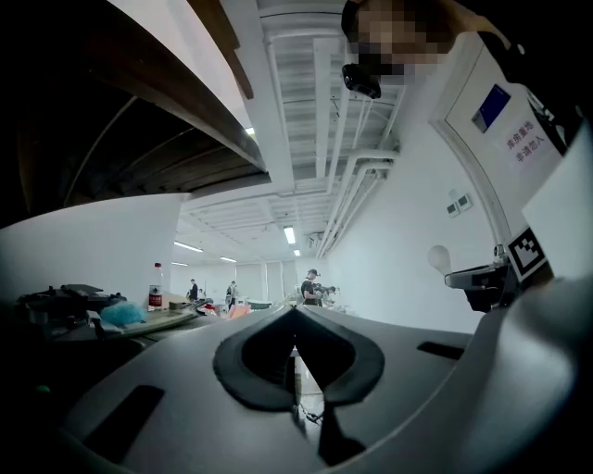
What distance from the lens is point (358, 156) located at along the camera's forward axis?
1.125 meters

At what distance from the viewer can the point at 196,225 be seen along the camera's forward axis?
266.0 centimetres

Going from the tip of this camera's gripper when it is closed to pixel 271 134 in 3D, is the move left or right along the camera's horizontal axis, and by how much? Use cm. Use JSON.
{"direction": "left", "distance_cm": 17.9}

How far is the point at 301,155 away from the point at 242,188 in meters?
0.828

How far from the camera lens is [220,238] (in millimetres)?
3644

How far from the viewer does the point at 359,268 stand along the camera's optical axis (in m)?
2.598

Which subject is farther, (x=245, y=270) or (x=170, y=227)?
(x=245, y=270)

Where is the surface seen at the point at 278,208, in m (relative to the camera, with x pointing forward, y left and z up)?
(2.701, 0.281, 0.568)

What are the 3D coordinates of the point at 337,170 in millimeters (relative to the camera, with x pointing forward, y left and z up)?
(1620, -566, 843)

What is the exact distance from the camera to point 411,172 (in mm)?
970

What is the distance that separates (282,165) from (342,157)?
807 mm

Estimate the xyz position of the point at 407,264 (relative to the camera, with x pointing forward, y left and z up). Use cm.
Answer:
(120.8, -118.9, -27.8)

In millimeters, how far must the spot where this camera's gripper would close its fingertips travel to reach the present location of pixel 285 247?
4756

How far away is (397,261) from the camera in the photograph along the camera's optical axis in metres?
1.390

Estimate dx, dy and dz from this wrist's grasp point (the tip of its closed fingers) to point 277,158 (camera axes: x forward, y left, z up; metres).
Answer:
(1.144, 0.156, 0.823)

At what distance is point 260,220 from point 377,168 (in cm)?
243.4

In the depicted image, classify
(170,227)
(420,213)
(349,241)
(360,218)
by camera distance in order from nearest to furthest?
(420,213), (170,227), (360,218), (349,241)

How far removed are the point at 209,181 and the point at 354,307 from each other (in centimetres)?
365.1

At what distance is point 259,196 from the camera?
183.0 cm

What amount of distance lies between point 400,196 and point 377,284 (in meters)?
1.341

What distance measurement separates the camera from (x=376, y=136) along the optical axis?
124.3 cm

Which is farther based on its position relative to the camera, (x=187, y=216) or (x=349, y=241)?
(x=349, y=241)

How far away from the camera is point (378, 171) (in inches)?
53.57

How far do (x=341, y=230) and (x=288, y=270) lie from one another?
9.084 ft

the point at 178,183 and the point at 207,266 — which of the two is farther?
the point at 207,266

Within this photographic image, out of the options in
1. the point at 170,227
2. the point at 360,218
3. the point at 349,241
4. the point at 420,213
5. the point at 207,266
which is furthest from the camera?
the point at 207,266

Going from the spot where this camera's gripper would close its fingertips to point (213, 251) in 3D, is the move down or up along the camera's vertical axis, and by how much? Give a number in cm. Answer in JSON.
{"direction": "down", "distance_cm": 40.8}
